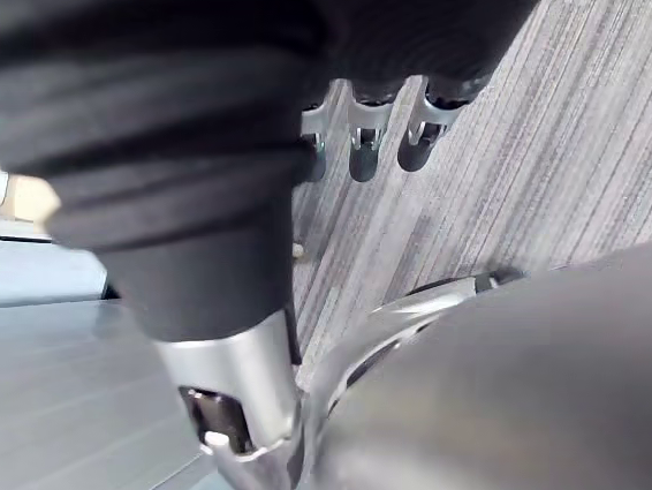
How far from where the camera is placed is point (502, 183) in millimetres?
535

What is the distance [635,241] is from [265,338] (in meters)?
0.585

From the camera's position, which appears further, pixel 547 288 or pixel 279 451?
pixel 547 288

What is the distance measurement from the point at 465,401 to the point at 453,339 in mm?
22

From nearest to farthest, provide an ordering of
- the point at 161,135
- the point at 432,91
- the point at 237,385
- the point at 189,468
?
the point at 161,135
the point at 237,385
the point at 432,91
the point at 189,468

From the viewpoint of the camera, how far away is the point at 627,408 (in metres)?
0.079

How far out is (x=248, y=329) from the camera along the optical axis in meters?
0.063

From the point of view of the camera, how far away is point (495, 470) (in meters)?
0.078

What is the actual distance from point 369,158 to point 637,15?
574 mm

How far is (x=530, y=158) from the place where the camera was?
0.525 metres

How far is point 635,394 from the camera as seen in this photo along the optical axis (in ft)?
0.263

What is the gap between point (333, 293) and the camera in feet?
2.014

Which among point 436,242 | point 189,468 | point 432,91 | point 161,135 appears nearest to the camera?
point 161,135

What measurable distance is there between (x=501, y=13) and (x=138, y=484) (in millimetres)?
470

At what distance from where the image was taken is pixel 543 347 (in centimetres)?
9.4

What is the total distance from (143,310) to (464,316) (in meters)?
0.095

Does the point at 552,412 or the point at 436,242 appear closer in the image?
the point at 552,412

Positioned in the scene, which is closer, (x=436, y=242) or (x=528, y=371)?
(x=528, y=371)

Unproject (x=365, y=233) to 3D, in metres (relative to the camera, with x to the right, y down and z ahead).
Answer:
(0.068, -0.019, 0.602)

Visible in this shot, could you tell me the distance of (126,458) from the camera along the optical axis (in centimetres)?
37.6

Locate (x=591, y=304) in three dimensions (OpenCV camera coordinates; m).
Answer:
(0.072, 0.016, 0.095)

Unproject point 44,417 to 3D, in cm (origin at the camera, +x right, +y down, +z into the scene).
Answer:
(-33.2, 20.4, 39.1)

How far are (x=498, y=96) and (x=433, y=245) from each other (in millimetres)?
242
